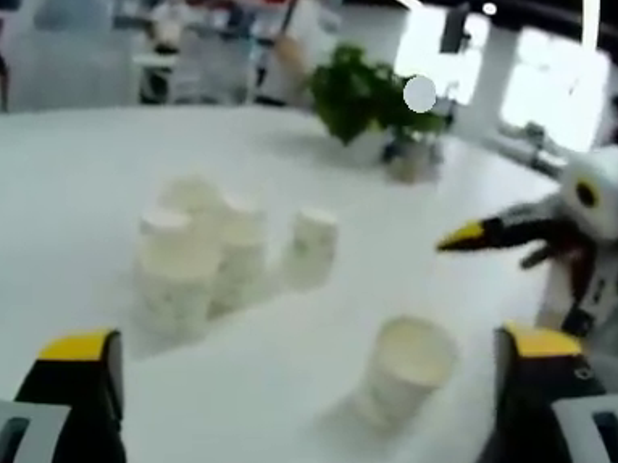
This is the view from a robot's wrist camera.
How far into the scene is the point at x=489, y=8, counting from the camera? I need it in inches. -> 153 inches
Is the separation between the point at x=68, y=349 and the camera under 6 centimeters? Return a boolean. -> False
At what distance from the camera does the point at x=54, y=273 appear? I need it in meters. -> 0.30 meters
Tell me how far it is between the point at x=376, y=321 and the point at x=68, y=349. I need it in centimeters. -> 34 centimeters
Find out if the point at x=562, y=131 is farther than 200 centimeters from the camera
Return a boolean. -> True
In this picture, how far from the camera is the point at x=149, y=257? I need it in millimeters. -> 268 millimeters
